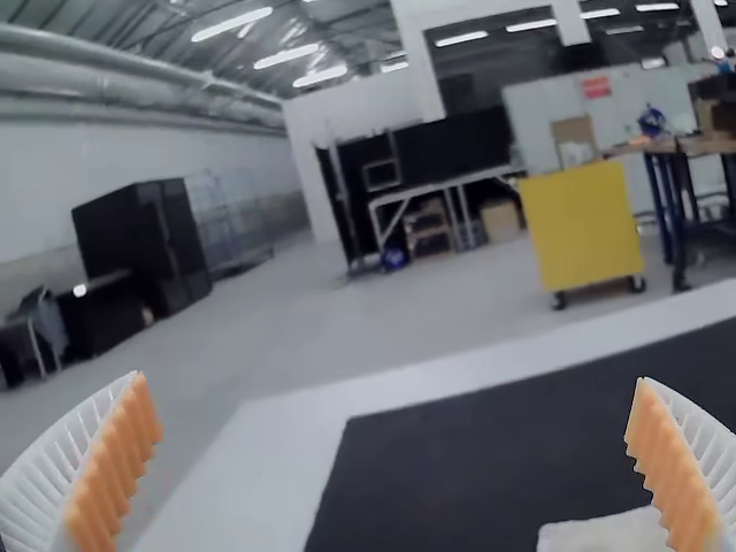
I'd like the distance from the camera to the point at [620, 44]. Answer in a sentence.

Measured from the camera, the point at [620, 44] is 588.6cm away.

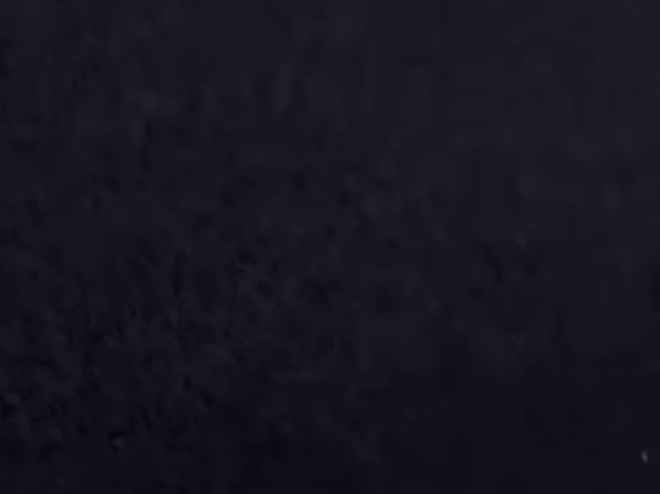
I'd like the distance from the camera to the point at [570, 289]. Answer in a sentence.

Measured from the camera, the point at [570, 289] is 22.7cm away.

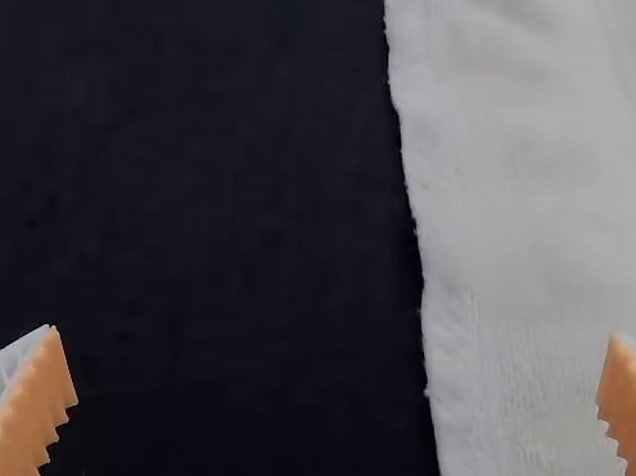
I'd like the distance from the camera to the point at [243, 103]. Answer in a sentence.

Measured from the camera, the point at [243, 103] is 20.6cm away.

